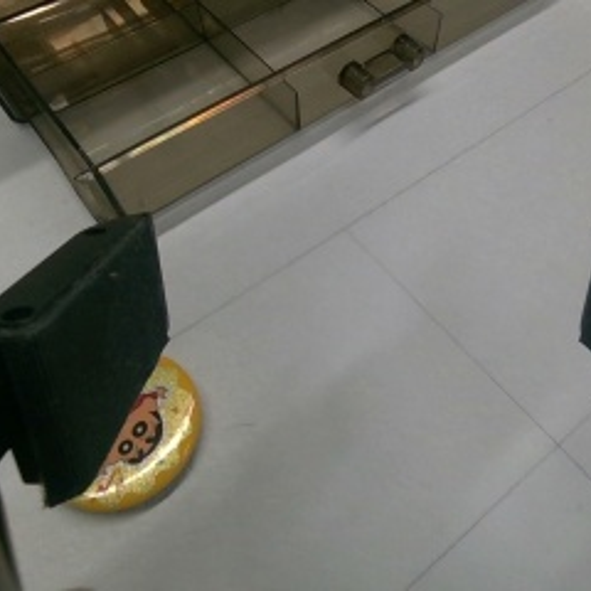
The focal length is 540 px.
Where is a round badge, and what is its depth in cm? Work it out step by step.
Pixel: (148, 459)
Edges: (112, 511), (192, 382)
Size in pixels = √((192 - 112)² + (511 - 382)²) = 152 px
Real size ≈ 3.7 cm
Distance from the camera = focal length × real size / size in pixels = 540 × 3.7 / 152 = 13.1 cm
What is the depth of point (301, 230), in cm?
18.1
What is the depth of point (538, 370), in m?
0.156
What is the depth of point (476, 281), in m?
0.171
